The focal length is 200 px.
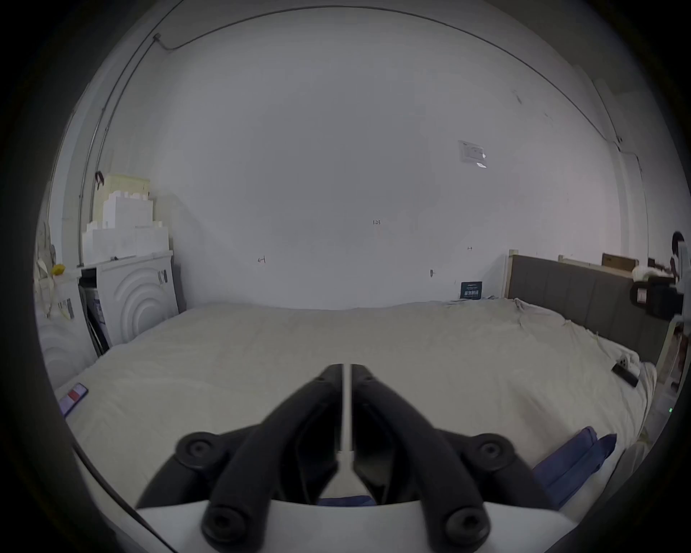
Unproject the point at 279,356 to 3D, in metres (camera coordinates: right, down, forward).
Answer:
(-0.213, 0.254, 0.598)

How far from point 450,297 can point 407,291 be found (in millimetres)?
301

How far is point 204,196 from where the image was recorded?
39.64 inches

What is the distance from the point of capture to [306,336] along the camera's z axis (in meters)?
0.752

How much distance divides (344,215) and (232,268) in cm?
72.4

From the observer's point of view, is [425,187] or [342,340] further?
[425,187]

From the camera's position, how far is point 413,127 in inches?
38.52

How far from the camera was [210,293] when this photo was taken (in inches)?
44.01

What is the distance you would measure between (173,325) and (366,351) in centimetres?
87.2

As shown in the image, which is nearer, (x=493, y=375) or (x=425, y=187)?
(x=493, y=375)

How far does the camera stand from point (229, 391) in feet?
1.336

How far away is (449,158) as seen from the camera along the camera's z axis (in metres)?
1.019

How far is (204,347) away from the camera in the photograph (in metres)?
0.589

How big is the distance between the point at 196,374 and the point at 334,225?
924mm

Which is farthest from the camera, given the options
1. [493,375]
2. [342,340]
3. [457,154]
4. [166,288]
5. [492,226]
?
[492,226]

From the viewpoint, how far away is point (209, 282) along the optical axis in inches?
43.55

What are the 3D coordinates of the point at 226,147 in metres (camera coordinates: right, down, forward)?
(-0.734, -0.801, 0.953)

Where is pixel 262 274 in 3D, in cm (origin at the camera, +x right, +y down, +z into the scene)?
(-47.8, -1.5, 110.9)

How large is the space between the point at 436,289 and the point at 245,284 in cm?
114.9

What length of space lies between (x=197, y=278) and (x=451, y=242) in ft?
5.305

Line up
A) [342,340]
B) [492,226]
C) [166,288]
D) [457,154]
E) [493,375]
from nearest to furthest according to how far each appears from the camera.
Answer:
1. [493,375]
2. [342,340]
3. [166,288]
4. [457,154]
5. [492,226]

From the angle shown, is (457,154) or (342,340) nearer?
(342,340)

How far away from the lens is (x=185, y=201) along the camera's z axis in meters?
1.002
